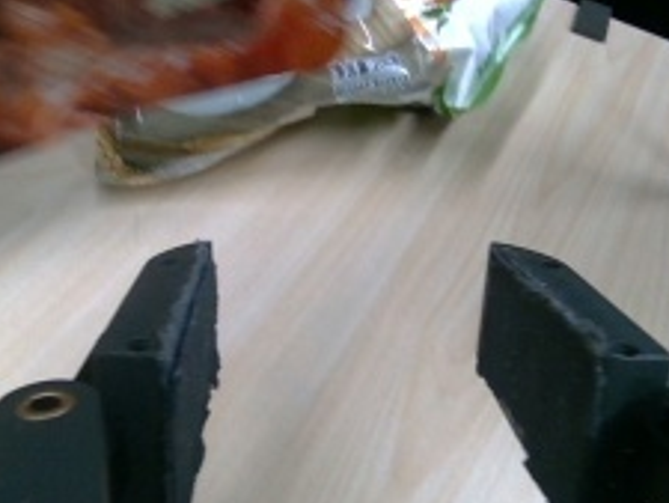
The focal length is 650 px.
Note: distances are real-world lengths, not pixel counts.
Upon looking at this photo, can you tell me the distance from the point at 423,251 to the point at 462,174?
0.06 meters

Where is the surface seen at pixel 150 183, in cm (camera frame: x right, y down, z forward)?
(-7.4, -2.7, 25.3)

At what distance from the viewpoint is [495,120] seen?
0.33 m

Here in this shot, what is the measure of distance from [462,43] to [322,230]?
0.11 meters

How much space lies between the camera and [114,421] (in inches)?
2.80

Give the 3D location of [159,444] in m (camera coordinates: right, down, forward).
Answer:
(-0.020, 0.022, 0.072)

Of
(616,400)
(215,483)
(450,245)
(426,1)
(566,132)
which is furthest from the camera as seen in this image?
(566,132)

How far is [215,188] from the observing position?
0.26 metres

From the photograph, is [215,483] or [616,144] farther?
[616,144]

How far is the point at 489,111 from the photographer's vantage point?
1.081 ft

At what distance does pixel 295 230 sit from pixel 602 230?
135mm

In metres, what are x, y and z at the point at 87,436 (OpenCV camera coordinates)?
(-0.024, 0.018, 0.062)

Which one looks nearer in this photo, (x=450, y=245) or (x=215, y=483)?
(x=215, y=483)

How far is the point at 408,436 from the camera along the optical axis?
205mm

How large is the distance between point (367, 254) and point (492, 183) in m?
0.08

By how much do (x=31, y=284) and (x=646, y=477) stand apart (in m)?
0.20

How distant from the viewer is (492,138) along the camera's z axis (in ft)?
1.03

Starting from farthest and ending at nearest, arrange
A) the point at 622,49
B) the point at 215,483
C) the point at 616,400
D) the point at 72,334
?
the point at 622,49, the point at 72,334, the point at 215,483, the point at 616,400

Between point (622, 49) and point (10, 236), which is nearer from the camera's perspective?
point (10, 236)

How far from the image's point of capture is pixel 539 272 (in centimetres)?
9.3

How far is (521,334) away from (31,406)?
0.06 metres

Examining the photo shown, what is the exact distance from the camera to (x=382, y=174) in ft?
0.93

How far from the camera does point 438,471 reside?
199mm
